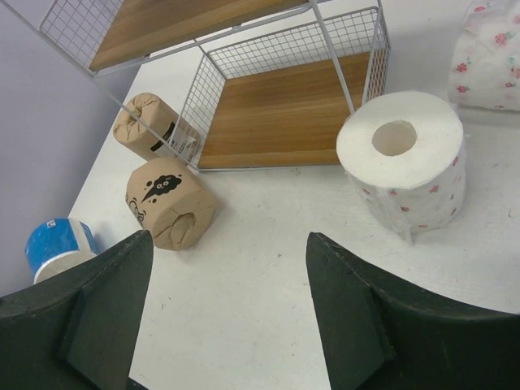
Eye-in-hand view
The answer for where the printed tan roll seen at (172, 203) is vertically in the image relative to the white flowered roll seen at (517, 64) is down.
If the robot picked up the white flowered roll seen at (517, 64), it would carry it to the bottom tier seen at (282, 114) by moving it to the left in the frame.
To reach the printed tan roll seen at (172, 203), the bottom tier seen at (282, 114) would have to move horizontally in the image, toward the left.
